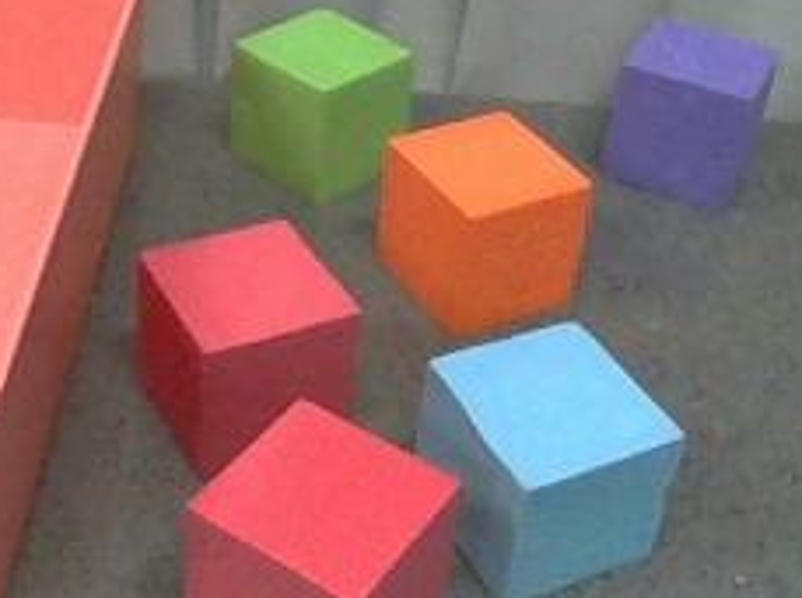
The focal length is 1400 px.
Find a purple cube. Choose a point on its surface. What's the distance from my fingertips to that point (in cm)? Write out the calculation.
Where the fingertips would meet: at (426, 480), depth ≈ 10.2 cm
Purple cube: at (695, 85), depth ≈ 63.2 cm
Ahead = object depth - fingertip depth = 63.2 - 10.2 = 53.0 cm
Right of the fingertips ≈ 17.6 cm
Down from the fingertips ≈ -8.2 cm
Distance = sqrt(ahead^2 + right^2 + down^2) = sqrt(53.0^2 + 17.6^2 + (-8.2)^2) = 56.4 cm
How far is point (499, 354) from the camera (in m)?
0.47
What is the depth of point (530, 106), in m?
0.73
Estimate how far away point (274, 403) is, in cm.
48.3
